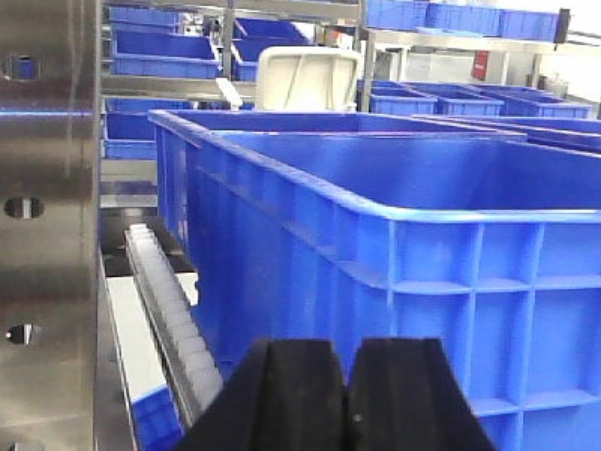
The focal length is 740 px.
> How far away does point (83, 90) sit from the point where this was shot, in cm?
25.4 centimetres
> From where this photo was taken, how far away is point (65, 176), in cm?
25.9 centimetres
> Estimate the real-world distance between point (83, 90) and point (65, 176). I need it in cm.
3.0 centimetres
> Point (291, 216) — depth, in cm?
38.4 centimetres
> closest to cam between point (495, 292) and point (315, 96)?
point (495, 292)
> Need depth of point (397, 253) from the camera. I need it in cm.
28.3 centimetres
> I'm wondering how far point (227, 355) is from point (291, 216). I need it in cm.
19.4 centimetres
> Judging from the image, how far is point (495, 292) from point (397, 253), in cm?
4.4 centimetres
